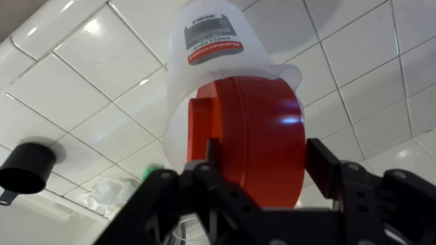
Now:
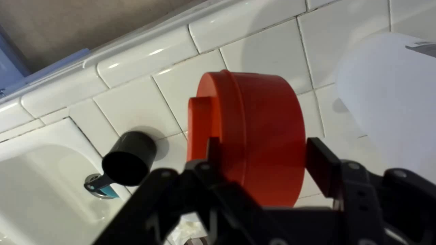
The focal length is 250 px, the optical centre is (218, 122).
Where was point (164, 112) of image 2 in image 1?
[44, 121]
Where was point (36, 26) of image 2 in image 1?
out of view
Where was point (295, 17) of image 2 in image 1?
[107, 3]
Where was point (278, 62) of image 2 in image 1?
[118, 49]
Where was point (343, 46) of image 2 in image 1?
[168, 18]
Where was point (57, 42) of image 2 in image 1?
out of view
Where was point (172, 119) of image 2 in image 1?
[56, 126]
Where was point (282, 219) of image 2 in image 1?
on the gripper
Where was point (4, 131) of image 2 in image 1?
out of view
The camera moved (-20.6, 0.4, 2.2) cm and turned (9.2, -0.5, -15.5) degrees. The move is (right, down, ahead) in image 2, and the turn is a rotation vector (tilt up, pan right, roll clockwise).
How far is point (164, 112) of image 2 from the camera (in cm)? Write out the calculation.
Match in image 1: (44, 121)
Lens distortion: small
Without the rotation = (44, 121) rotated by (-9.2, 0.5, 15.5) degrees = (49, 115)
Shift in x = 49 - 164 = -115 px
Pixels from centre = 49 - 218 = -169 px
Depth = (focal length · move right - pixels from centre · move ahead) / shift = (250 · (-20.6) - (-169) · 2.2) / (-115) = (-5150 - (-371.8)) / (-115) = -4778.2 / (-115) = 41.5 cm
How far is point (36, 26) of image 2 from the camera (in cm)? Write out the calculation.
Match in image 1: out of view, so can't triangulate
Estimated depth ≈ 129.1 cm
